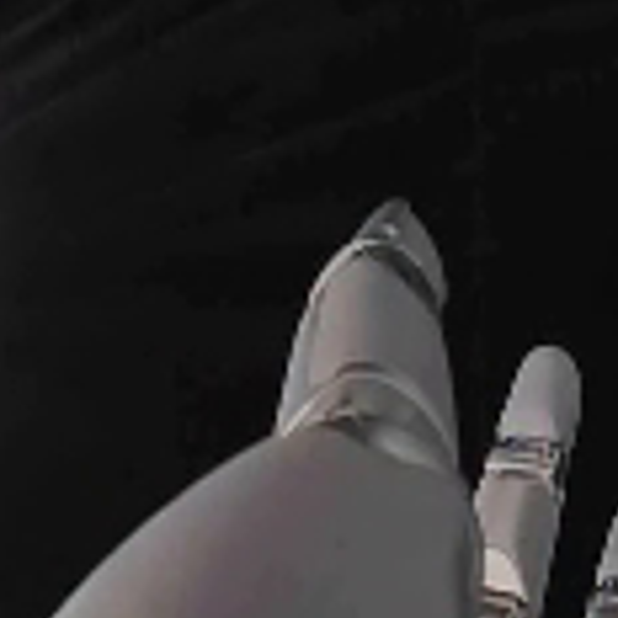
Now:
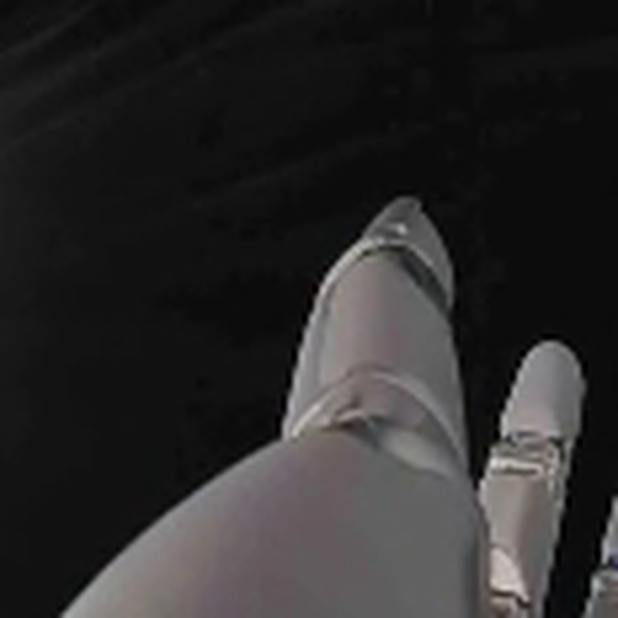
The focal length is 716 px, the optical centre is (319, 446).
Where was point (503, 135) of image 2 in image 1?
[498, 98]
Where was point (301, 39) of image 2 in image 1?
[293, 12]
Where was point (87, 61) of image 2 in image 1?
[80, 43]
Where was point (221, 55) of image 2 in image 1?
[213, 32]
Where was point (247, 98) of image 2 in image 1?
[241, 72]
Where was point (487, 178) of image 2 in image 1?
[482, 141]
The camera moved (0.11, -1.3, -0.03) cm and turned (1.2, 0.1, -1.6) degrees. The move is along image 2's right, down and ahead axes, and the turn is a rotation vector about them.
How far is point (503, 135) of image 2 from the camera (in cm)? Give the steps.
In image 1: (498, 98)
Lens distortion: too large to triangulate
Estimated depth ≈ 80.6 cm
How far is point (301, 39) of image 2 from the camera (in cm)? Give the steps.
In image 1: (293, 12)
Lens distortion: too large to triangulate
Estimated depth ≈ 102.8 cm
